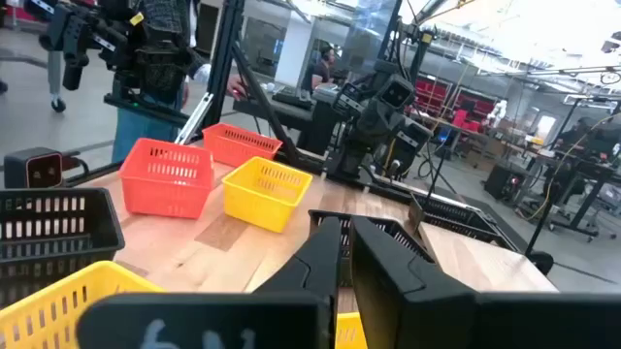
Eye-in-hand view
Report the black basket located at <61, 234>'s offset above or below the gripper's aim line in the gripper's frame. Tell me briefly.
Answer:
Approximately 12.3 cm down.
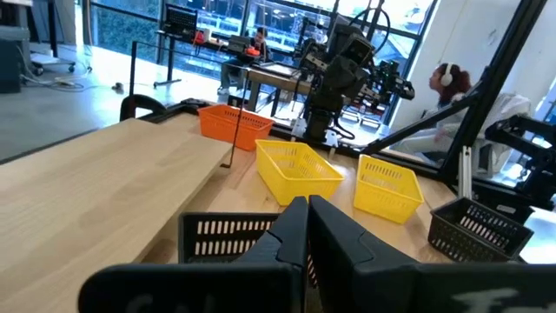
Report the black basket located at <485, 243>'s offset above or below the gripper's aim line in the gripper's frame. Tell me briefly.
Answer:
Approximately 19.3 cm down.
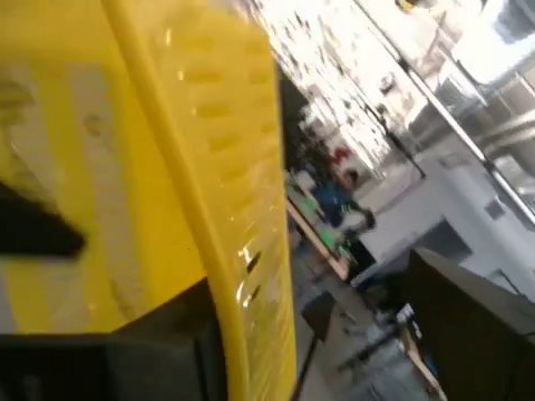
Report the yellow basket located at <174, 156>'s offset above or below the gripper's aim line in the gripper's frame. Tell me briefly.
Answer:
Approximately 4.0 cm up.
